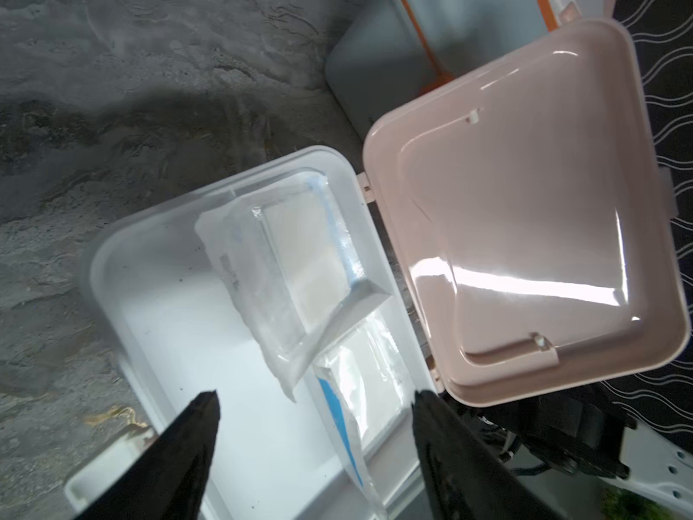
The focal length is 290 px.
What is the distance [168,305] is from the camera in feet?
0.497

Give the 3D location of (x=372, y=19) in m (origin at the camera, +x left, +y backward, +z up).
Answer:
(-0.021, -0.247, 0.196)

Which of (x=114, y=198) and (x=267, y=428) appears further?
(x=114, y=198)

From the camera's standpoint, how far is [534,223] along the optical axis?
0.711 feet

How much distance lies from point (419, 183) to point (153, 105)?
0.235 meters

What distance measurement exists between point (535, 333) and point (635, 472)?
22.2 cm

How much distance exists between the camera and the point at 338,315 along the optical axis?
0.208m

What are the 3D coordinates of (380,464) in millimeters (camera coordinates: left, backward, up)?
(-24, -226, -141)

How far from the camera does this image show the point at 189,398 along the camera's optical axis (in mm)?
158

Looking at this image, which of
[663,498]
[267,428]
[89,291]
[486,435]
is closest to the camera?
[89,291]

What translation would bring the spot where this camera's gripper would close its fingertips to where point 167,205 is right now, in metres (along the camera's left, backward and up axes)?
(0.077, -0.034, 0.071)

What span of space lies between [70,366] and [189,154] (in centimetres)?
18.4

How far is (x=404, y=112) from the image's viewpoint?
7.94 inches

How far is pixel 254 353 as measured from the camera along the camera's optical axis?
0.599 feet

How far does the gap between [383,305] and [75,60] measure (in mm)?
301

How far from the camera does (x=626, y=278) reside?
0.720 feet

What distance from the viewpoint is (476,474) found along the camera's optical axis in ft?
0.221

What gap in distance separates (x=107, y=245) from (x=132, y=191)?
13.9 cm

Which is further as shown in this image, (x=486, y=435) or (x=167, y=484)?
(x=486, y=435)

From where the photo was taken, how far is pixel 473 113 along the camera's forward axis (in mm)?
204

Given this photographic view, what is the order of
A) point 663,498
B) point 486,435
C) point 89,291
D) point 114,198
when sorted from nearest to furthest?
1. point 89,291
2. point 114,198
3. point 663,498
4. point 486,435

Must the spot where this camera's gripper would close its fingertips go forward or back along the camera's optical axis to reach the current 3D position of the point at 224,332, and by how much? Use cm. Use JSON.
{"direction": "forward", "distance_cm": 7.5}

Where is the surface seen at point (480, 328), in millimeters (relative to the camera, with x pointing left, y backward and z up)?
(-109, -254, -52)

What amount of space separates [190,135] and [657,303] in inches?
14.77

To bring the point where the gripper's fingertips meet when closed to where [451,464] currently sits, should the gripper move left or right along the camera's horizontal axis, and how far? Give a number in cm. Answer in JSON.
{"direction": "right", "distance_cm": 3.5}

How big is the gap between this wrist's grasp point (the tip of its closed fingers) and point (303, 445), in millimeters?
125
